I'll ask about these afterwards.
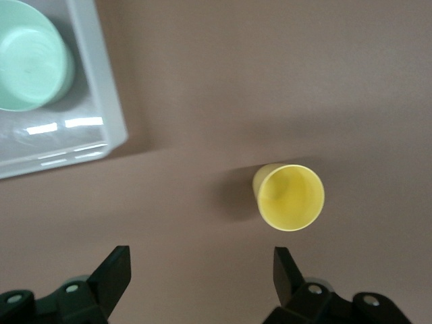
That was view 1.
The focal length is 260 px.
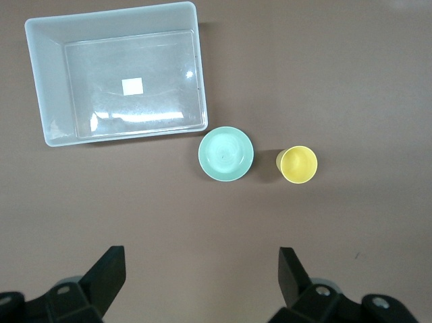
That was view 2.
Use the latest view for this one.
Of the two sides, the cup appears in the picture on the right.
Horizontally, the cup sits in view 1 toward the right.
